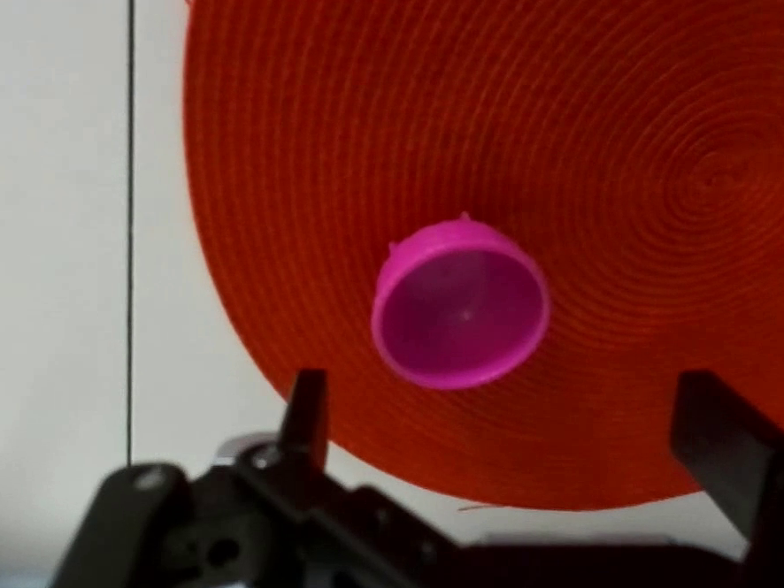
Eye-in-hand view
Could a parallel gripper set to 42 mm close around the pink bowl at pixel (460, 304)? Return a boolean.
false
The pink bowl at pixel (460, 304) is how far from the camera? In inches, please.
9.3 in from the camera.
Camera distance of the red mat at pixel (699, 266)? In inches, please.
Its depth is about 9.9 in.
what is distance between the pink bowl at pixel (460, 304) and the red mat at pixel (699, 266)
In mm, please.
Just about 98 mm.
